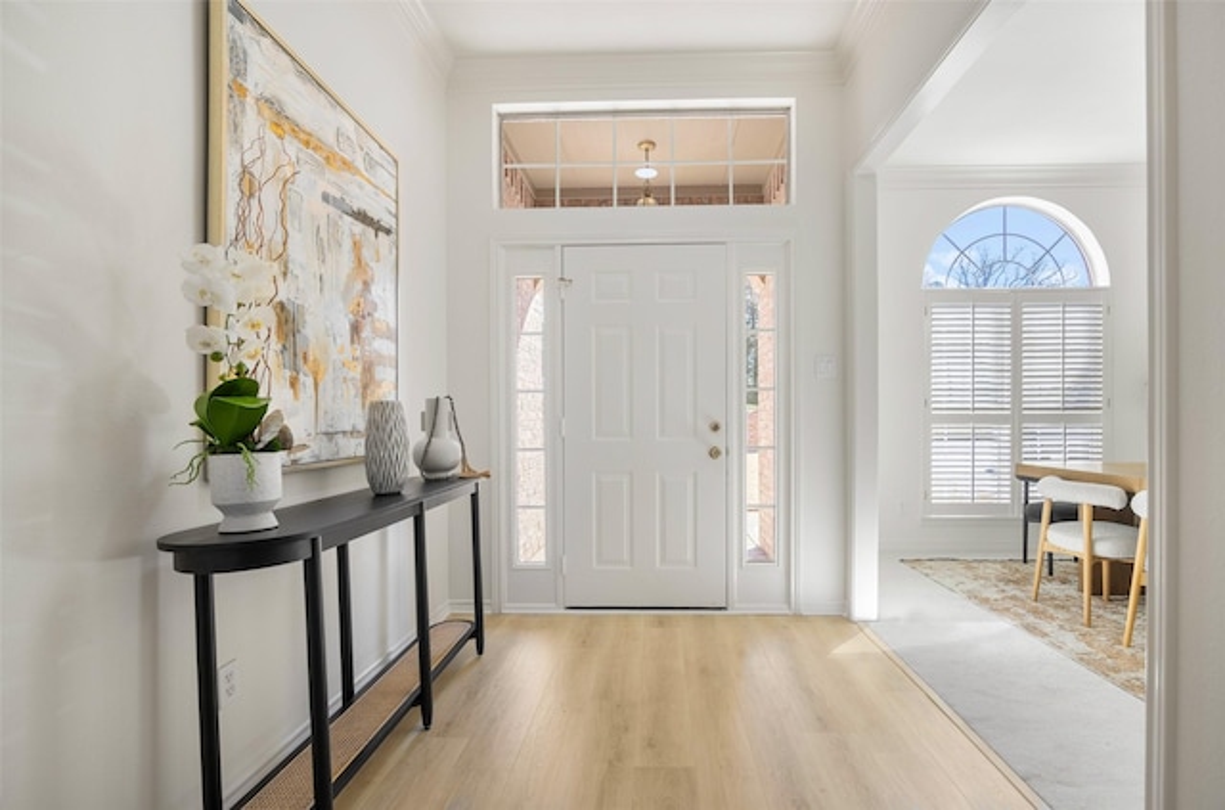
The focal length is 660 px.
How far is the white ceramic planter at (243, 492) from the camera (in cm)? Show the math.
Opposite edges: (248, 453), (248, 533)
True span ≈ 18.1 cm
Span in the image = 533 - 453 = 80 px
Distance from the camera = focal length * true span / span in the image = 660 * 18.1 / 80 = 149.3 cm
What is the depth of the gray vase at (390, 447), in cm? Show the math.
Opposite edges: (385, 399), (388, 495)
True span ≈ 33.1 cm
Span in the image = sqrt((388 - 385)^2 + (495 - 399)^2) = 96 px
Distance from the camera = focal length * true span / span in the image = 660 * 33.1 / 96 = 227.6 cm
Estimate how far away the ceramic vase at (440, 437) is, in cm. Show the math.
Opposite edges: (428, 398), (442, 478)
True span ≈ 32.8 cm
Span in the image = sqrt((442 - 428)^2 + (478 - 398)^2) = 81 px
Distance from the camera = focal length * true span / span in the image = 660 * 32.8 / 81 = 267.3 cm
